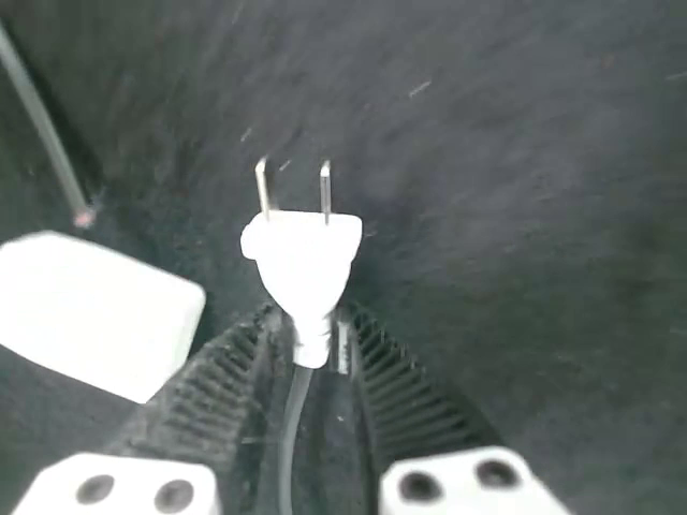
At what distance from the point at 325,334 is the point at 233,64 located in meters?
0.07

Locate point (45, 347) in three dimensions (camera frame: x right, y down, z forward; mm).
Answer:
(-75, 25, 126)

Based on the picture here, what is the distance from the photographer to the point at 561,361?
0.14 meters

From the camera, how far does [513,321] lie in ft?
0.45

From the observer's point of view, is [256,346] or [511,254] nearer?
[256,346]

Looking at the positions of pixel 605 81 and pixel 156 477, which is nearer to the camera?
pixel 156 477

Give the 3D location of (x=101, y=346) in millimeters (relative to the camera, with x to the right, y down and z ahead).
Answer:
(-61, 25, 127)

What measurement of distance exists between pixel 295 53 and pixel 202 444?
9.1 centimetres

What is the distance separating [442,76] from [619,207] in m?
0.06

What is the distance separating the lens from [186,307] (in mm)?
134

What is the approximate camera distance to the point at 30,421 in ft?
0.50

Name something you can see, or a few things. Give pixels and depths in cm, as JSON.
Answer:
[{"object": "white block", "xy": [98, 311], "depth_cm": 12.9}, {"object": "white two-prong plug", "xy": [304, 253], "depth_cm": 11.2}]

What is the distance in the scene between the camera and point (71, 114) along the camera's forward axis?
127mm

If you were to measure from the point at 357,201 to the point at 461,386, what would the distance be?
0.206ft

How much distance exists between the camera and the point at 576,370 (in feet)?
0.46

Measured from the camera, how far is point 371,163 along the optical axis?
0.13m

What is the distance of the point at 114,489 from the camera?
0.07 meters
